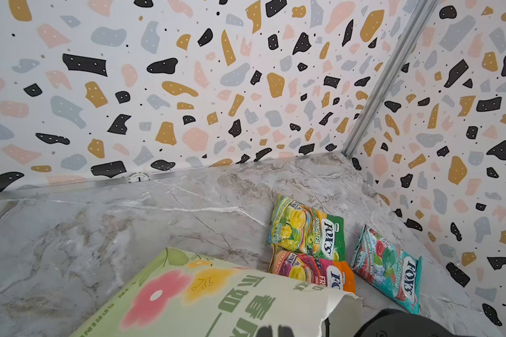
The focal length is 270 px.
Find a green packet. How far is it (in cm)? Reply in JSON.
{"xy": [306, 231], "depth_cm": 52.6}
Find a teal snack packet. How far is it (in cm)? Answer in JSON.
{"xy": [385, 265], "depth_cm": 52.9}
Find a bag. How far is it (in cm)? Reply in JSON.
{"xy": [308, 268], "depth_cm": 46.7}
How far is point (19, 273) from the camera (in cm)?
35.9
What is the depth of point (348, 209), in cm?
65.9
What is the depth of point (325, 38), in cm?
55.8
